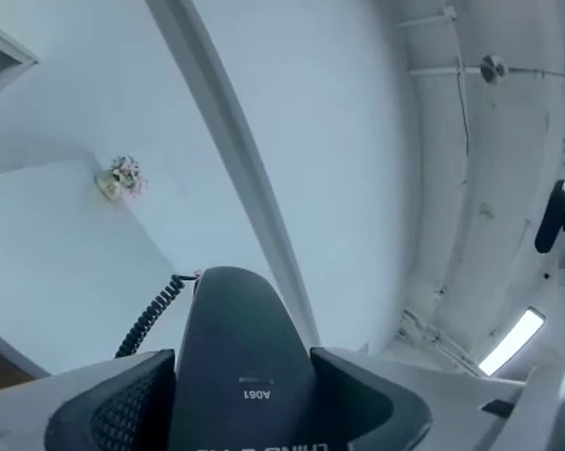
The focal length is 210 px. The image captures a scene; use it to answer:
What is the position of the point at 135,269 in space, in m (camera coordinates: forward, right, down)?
(0.629, -0.509, 0.150)

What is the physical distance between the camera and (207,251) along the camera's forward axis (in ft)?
4.108

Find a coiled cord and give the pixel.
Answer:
[154, 309]

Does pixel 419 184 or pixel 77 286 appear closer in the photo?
pixel 77 286

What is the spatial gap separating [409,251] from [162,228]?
2529 mm

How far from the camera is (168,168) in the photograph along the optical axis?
3.245ft

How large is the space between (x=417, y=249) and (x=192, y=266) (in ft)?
8.362

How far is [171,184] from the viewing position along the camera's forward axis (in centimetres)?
102.1

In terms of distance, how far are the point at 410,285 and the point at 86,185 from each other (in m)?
3.493

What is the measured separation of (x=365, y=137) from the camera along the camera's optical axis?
1459mm

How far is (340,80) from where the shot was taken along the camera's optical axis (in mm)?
1213

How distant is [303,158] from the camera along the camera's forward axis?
124.3 centimetres

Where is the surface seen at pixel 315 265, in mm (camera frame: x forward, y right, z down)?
(1590, 246, 292)

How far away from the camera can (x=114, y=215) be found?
69.2cm

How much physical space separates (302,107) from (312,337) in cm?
212.9

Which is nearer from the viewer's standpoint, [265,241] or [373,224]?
[265,241]

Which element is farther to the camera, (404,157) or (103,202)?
(404,157)

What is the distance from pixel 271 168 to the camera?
3.769 feet
